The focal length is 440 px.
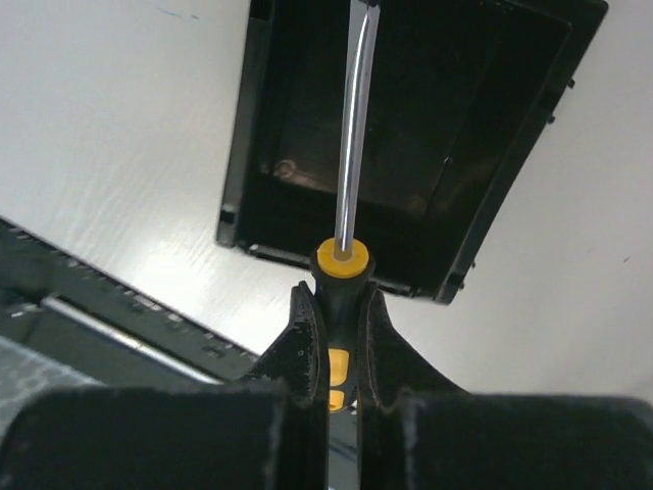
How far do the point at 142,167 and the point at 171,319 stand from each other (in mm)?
129

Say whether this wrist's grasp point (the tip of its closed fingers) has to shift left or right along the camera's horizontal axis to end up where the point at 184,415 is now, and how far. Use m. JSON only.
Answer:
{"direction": "left", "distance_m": 0.017}

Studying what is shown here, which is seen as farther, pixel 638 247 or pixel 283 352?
pixel 638 247

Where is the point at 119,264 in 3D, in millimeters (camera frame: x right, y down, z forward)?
(-151, 15, 331)

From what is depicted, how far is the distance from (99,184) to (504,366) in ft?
1.08

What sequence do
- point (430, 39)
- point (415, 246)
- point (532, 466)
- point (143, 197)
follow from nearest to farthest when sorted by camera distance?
point (532, 466) < point (430, 39) < point (415, 246) < point (143, 197)

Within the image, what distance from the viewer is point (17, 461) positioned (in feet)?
0.11

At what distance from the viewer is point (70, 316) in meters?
0.36

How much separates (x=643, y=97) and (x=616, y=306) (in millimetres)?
153

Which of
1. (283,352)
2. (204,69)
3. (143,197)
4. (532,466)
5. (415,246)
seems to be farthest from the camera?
(143,197)

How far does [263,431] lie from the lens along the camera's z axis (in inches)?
1.29

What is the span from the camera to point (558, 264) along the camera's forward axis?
11.48 inches

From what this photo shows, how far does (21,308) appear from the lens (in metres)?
0.36

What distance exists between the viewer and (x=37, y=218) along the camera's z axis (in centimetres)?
31.6

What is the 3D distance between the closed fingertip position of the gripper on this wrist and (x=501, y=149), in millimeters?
90

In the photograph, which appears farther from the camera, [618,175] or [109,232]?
[109,232]

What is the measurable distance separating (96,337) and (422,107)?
0.32 meters

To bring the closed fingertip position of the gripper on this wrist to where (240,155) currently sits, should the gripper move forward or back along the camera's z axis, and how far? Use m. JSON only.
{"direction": "forward", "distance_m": 0.048}

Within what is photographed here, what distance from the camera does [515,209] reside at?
272 millimetres

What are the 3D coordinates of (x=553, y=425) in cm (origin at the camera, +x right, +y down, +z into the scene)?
(1.7, 1.3, 3.2)

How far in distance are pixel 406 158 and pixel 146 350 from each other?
270mm

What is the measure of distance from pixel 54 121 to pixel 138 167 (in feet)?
0.17

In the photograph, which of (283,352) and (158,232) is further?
(158,232)

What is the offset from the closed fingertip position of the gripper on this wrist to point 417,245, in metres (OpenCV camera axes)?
(0.050, -0.017, 0.119)

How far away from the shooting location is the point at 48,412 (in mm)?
35

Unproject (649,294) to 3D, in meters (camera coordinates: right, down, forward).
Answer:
(0.230, 0.035, 0.298)

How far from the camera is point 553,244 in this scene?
283mm
